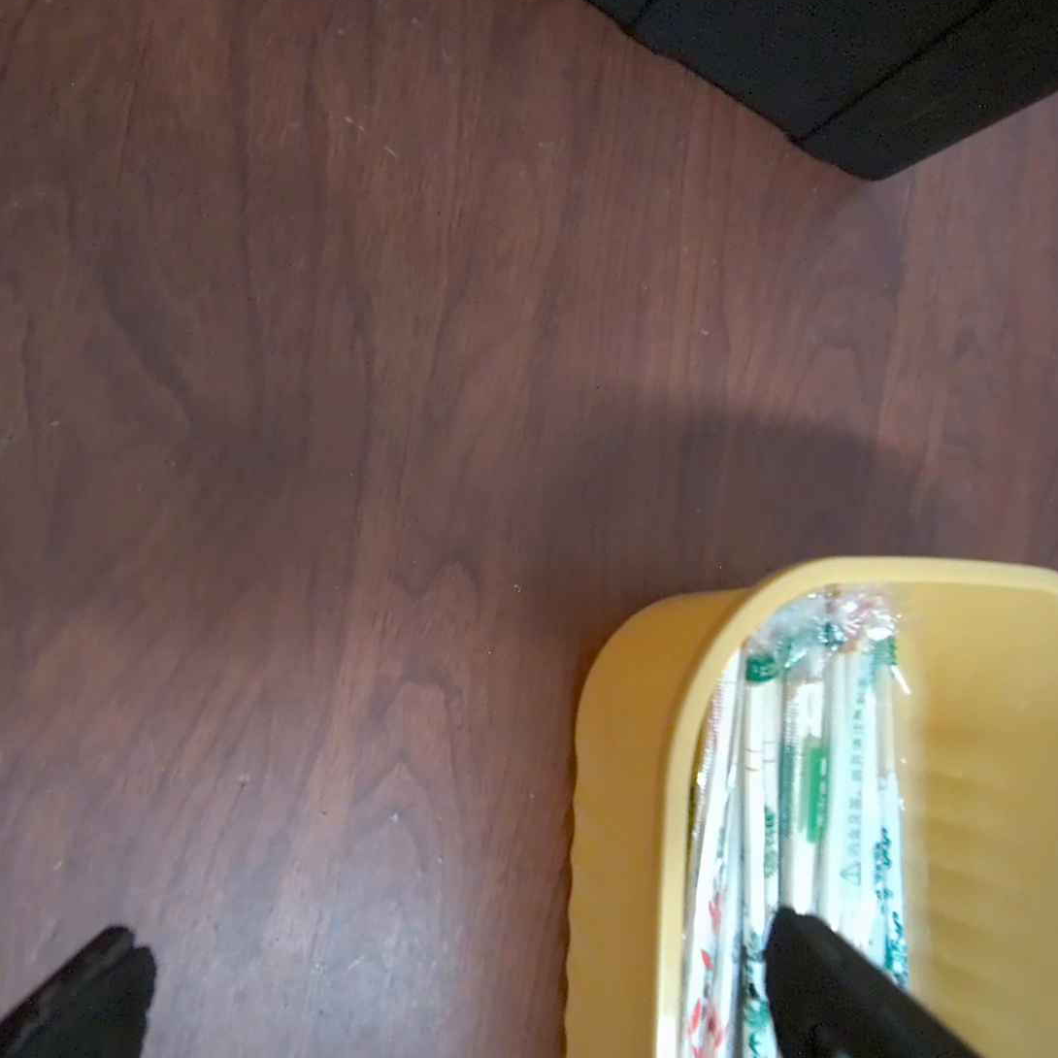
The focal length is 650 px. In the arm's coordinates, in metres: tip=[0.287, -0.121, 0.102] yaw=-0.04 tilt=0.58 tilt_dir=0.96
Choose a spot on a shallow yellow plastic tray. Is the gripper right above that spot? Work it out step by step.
Shallow yellow plastic tray: pixel (1020, 781)
Spot straight below the gripper: (360, 761)
Gap right in the picture ≈ 0.203 m
Gap up in the picture ≈ -0.015 m
Picture right, in the arm's axes = (cos(yaw), sin(yaw)) = (cos(-0.04), sin(-0.04)) = (0.999, -0.040)
Picture up, in the arm's axes = (-sin(yaw), cos(yaw)) = (0.040, 0.999)
Move = gap right × picture right + gap up × picture up = 0.203 × (0.999, -0.040) + (-0.015) × (0.040, 0.999) = (0.202, -0.023) m
Goal = tip + move = (0.287, -0.121) + (0.202, -0.023) = (0.489, -0.144) m
Length of the move = √(0.202² + (-0.023)²) = 0.203 m
Lined up (within 0.02 m)? 0.203 ≥ 0.02, so no
